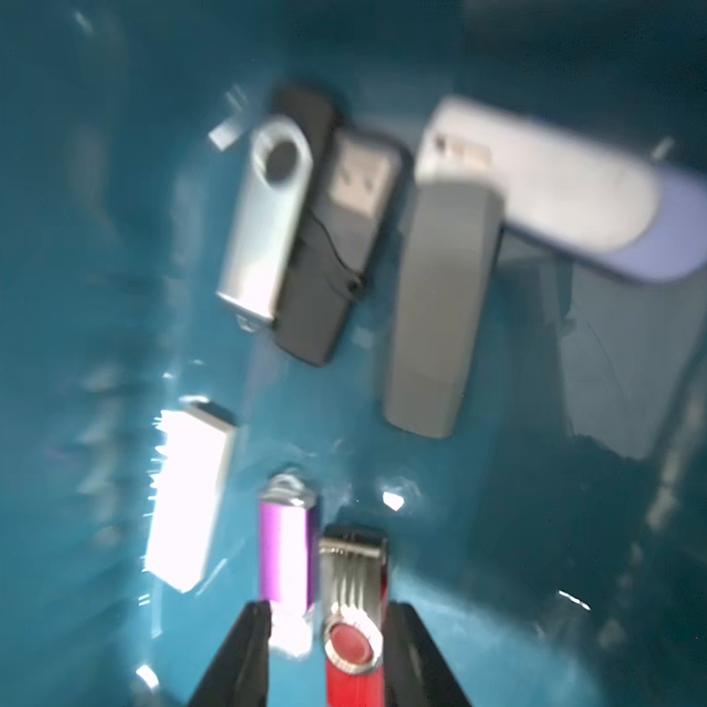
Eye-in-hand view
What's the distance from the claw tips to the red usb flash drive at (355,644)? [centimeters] I'd put it at 3.1 cm.
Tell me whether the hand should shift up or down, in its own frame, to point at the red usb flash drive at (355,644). Shift down.
